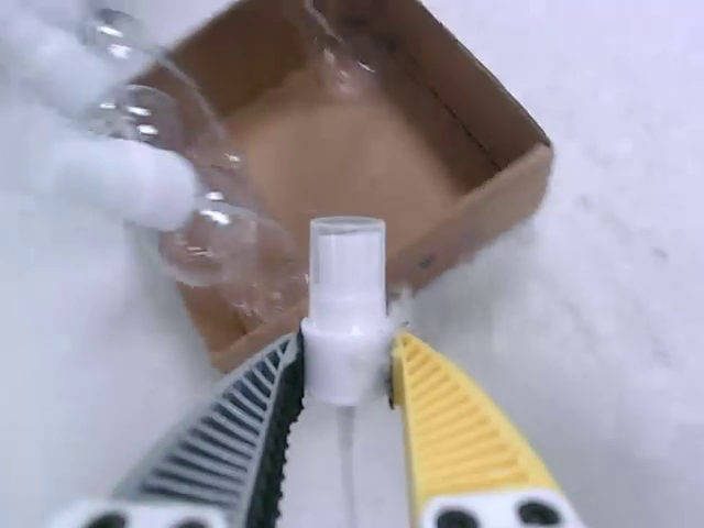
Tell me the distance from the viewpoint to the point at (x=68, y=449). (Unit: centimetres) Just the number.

29.6

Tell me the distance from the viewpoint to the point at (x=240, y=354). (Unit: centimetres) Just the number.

22.1

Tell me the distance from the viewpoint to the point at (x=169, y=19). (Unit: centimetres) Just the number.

35.5

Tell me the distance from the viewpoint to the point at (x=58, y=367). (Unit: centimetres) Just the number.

31.5

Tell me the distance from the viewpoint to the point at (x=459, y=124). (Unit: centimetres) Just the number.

26.7

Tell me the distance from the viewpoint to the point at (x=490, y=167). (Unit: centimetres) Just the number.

25.5

